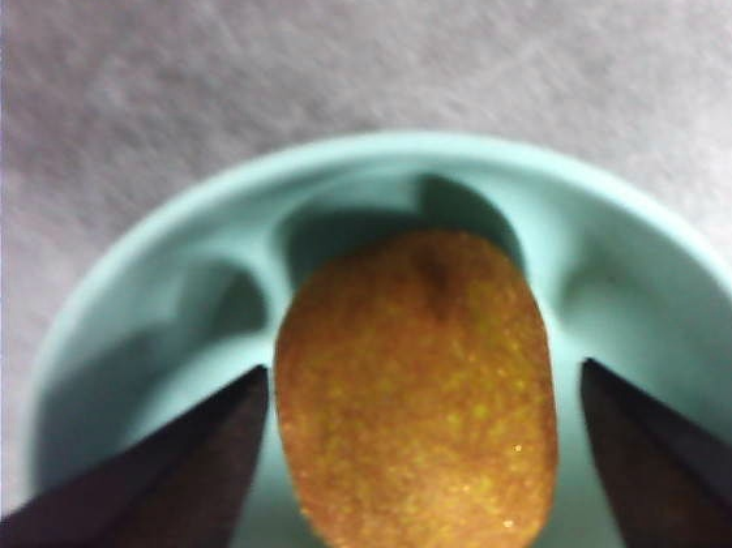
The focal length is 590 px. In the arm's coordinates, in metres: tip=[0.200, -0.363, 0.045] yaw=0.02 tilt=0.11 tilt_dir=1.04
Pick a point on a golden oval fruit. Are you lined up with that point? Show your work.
Golden oval fruit: at (418, 377)
Spot straight below the gripper: (432, 378)
Error right in the picture ≈ -0.004 m
Error up in the picture ≈ 0.014 m
Picture right, in the arm's axes = (cos(yaw), sin(yaw)) = (cos(0.02), sin(0.02)) = (1.000, 0.020)
Picture up, in the arm's axes = (-sin(yaw), cos(yaw)) = (-0.020, 1.000)
Move = error right × picture right + error up × picture up = -0.004 × (1.000, 0.020) + 0.014 × (-0.020, 1.000) = (-0.004, 0.014) m
New position = tip + move = (0.200, -0.363) + (-0.004, 0.014) = (0.196, -0.349) m
Distance to move = √((-0.004)² + 0.014²) = 0.015 m
Lined up (within 0.02 m)? 0.015 < 0.02, so yes
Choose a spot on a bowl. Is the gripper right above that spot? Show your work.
Bowl: at (651, 262)
Spot straight below the gripper: (432, 378)
Error right in the picture ≈ 0.047 m
Error up in the picture ≈ 0.022 m
Picture right, in the arm's axes = (cos(yaw), sin(yaw)) = (cos(0.02), sin(0.02)) = (1.000, 0.020)
Picture up, in the arm's axes = (-sin(yaw), cos(yaw)) = (-0.020, 1.000)
Move = error right × picture right + error up × picture up = 0.047 × (1.000, 0.020) + 0.022 × (-0.020, 1.000) = (0.047, 0.023) m
New position = tip + move = (0.200, -0.363) + (0.047, 0.023) = (0.247, -0.340) m
Distance to move = √(0.047² + 0.023²) = 0.052 m
Lined up (within 0.02 m)? 0.052 ≥ 0.02, so no
